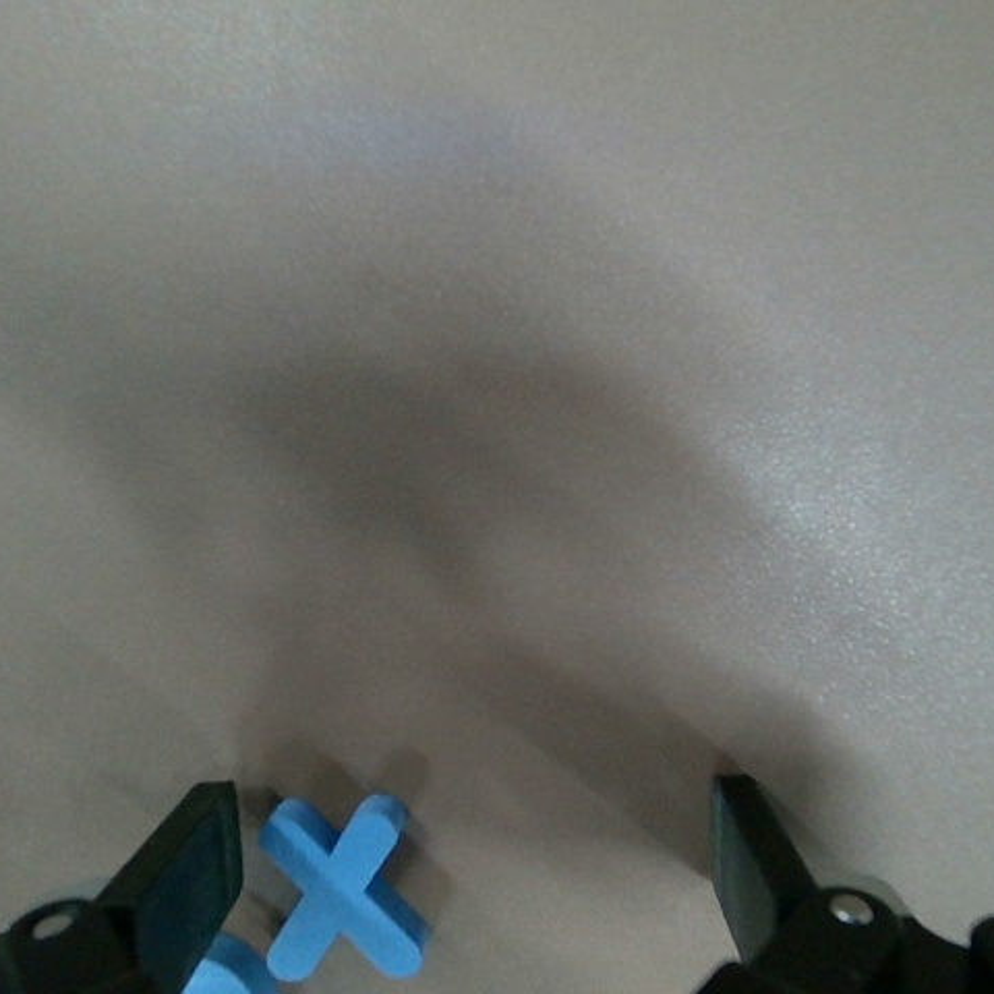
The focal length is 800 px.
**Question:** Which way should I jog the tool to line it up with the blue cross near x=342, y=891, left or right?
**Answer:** I'm going with left.

